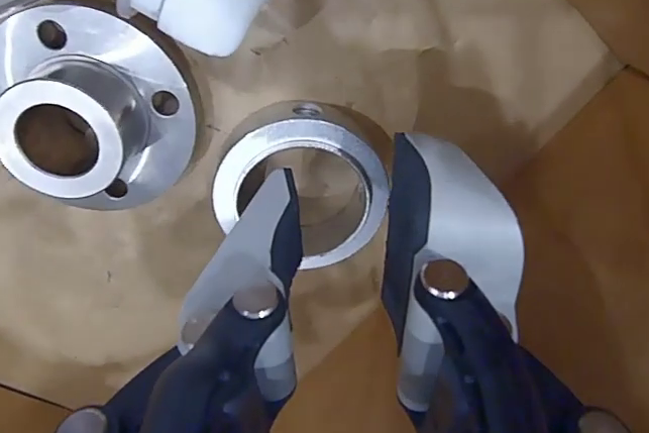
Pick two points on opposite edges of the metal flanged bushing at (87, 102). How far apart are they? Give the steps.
Real size: about 4.7 cm
Endpoints: (1, 162), (165, 50)
Apparent size = sqrt((165 - 1)^2 + (162 - 50)^2) = 199 px
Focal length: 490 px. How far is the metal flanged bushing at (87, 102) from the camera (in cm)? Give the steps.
Distance = focal length * real size / apparent size = 490 * 4.7 / 199 = 11.6 cm
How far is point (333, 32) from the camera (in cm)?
13.2
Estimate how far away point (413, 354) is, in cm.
8.1
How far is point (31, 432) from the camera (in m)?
0.167
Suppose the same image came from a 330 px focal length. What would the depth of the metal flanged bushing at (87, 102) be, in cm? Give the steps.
Distance = focal length * real size / apparent size = 330 * 4.7 / 199 = 7.8 cm
